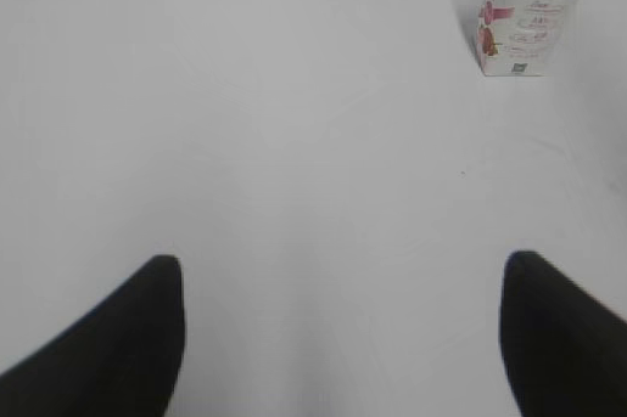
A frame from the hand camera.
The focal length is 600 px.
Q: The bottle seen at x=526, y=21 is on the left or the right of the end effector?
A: Right.
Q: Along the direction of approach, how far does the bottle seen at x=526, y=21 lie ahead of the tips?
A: Approximately 363mm.
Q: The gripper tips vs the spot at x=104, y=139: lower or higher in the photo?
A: Lower.
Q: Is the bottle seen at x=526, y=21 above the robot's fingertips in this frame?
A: Yes.
